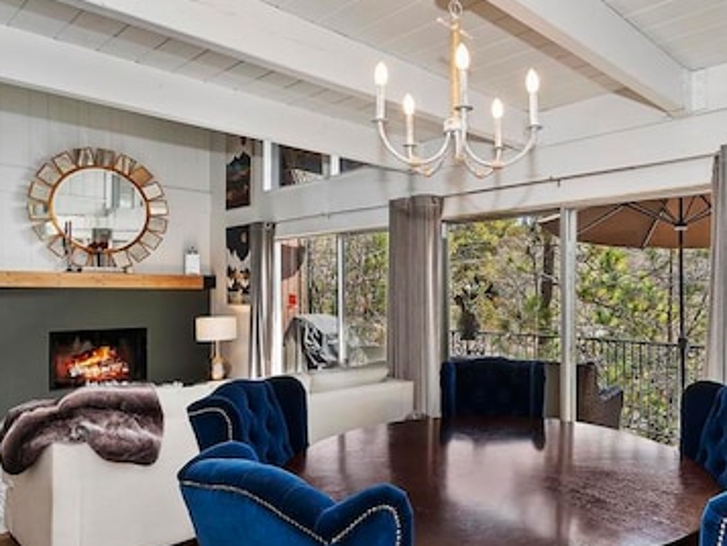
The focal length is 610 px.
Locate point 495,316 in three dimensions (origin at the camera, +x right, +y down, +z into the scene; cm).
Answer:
(99, 33, 437)

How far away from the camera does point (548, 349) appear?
156 inches

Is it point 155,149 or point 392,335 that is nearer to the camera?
point 392,335

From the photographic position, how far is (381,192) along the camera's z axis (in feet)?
17.0

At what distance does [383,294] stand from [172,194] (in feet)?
10.1

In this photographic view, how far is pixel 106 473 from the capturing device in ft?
10.1

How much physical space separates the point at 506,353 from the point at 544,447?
2189mm

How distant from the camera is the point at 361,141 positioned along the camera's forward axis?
4334mm

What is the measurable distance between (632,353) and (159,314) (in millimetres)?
5004

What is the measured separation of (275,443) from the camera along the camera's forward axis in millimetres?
2315

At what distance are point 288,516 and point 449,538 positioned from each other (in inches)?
19.0

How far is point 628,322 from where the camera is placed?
3854 mm

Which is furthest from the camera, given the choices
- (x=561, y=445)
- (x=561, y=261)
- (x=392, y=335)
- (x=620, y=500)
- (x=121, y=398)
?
(x=392, y=335)

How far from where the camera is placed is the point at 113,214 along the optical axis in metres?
6.84

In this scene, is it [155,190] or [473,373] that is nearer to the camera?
[473,373]

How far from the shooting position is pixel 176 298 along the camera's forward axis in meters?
7.11

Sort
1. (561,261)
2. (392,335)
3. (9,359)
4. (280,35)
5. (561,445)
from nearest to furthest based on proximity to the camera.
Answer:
(561,445), (280,35), (561,261), (392,335), (9,359)

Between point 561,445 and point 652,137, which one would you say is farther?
point 652,137

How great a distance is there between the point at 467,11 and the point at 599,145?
1.40 m

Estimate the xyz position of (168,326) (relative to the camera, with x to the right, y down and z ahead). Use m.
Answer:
(-2.02, 0.59, 7.02)

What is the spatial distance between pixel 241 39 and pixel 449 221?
2377 millimetres

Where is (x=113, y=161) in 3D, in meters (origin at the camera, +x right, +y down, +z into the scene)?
(-2.47, -1.12, 6.81)

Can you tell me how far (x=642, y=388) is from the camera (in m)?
3.94
